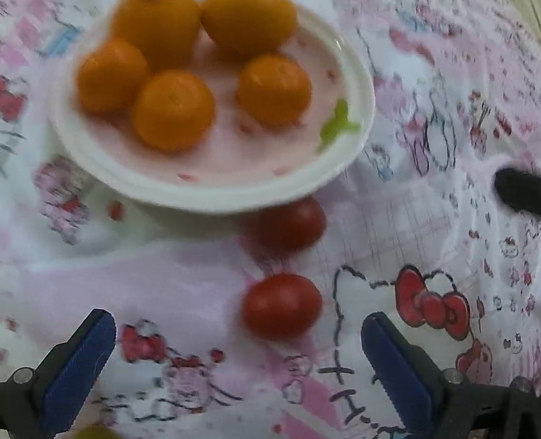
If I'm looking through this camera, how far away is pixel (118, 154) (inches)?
about 5.3 inches

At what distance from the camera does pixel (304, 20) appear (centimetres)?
about 18.7 centimetres

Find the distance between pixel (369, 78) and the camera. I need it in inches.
about 6.6 inches

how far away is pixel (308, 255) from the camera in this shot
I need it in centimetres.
about 15.6 centimetres

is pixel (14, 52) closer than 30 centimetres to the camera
yes

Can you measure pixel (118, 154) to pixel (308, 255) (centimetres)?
about 11.4 centimetres

